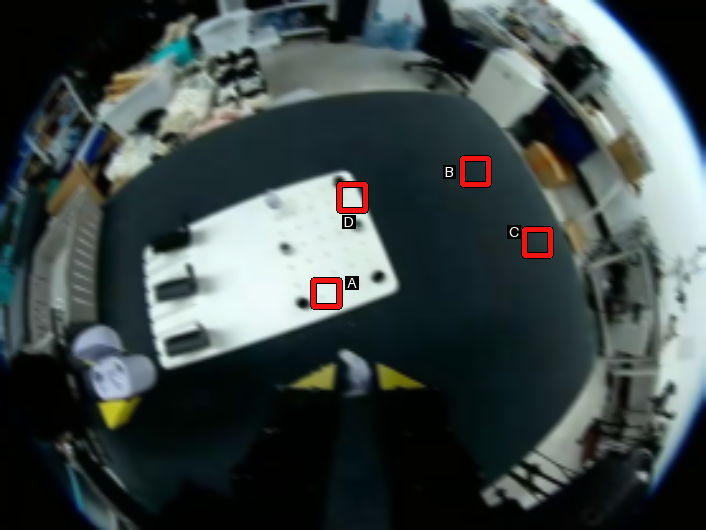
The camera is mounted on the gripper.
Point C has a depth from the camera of two hundred ninety-nine millimetres.
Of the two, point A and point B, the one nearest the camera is point A.
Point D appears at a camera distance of two hundred sixty-one millimetres.
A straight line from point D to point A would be one hundred fourteen millimetres long.
